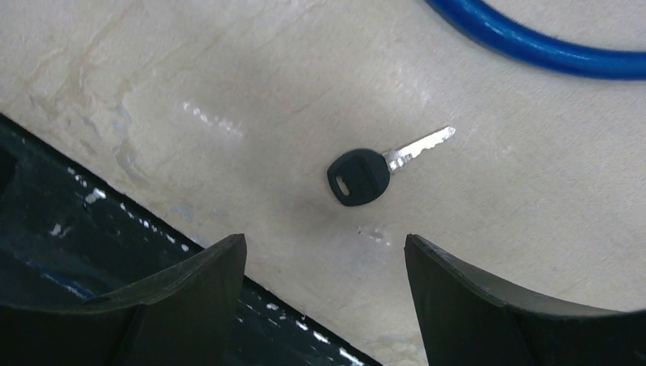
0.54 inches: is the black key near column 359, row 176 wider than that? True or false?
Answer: true
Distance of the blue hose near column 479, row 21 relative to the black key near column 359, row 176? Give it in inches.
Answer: 3.2
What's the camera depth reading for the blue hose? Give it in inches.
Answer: 5.3
